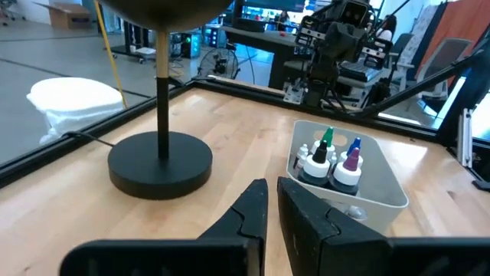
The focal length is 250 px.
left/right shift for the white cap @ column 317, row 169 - right by 67mm
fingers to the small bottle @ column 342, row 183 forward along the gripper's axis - 149mm
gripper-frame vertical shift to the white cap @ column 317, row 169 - down by 69mm
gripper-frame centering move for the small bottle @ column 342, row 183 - right by 97mm, then down by 85mm
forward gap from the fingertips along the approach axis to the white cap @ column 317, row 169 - 151mm
